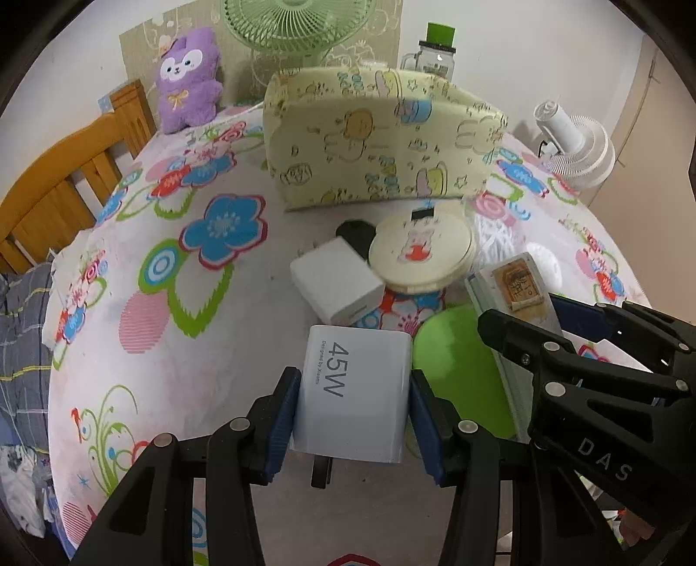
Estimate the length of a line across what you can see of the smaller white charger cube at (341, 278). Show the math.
True size ~ 4.2 cm
Opposite edges: (309, 303), (364, 261)
Apparent size = sqrt((364 - 309)**2 + (303 - 261)**2) = 69 px
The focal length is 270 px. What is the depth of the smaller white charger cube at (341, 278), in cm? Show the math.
Depth = focal length * true size / apparent size = 270 * 4.2 / 69 = 16.4 cm
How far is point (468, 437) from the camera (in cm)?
6.9
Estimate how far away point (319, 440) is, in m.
0.093
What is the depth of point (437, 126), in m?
0.160
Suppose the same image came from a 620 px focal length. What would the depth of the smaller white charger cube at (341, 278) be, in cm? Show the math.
Depth = focal length * true size / apparent size = 620 * 4.2 / 69 = 37.7 cm
